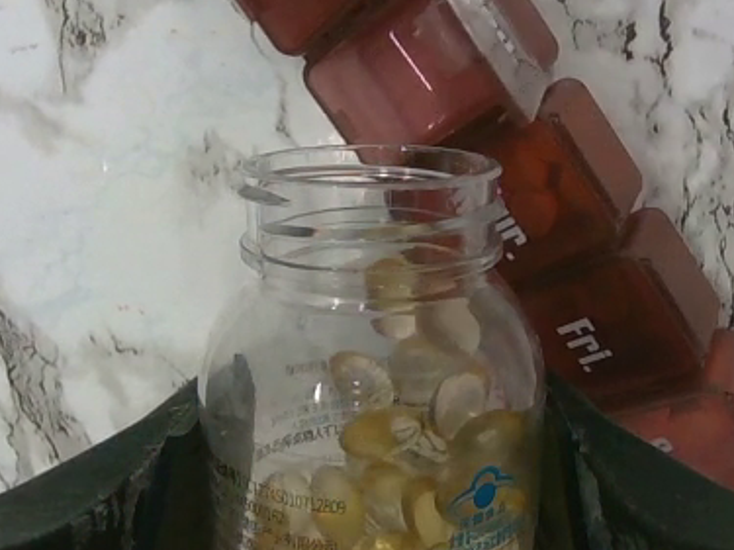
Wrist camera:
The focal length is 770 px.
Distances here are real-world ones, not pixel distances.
1. From the spot at pixel (562, 55), how far is the spot at pixel (8, 498)?
11.9 cm
2. Which has the lower depth value, the spot at pixel (253, 143) or the spot at pixel (183, 547)?
the spot at pixel (183, 547)
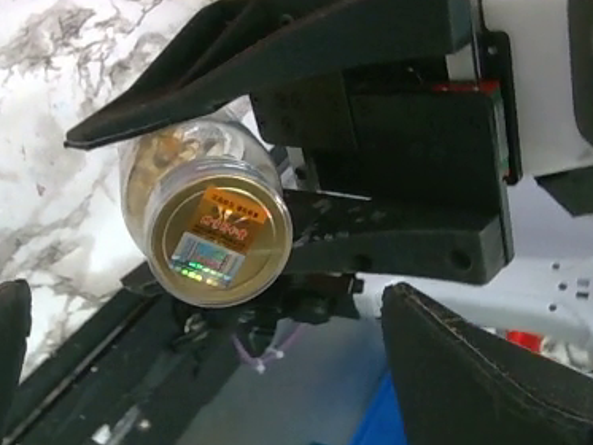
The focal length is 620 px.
3. From the spot at pixel (310, 374), how far is the spot at pixel (406, 215)?
58.6 cm
4. Which has the lower depth value, the spot at pixel (383, 270) or the spot at pixel (310, 374)?
the spot at pixel (383, 270)
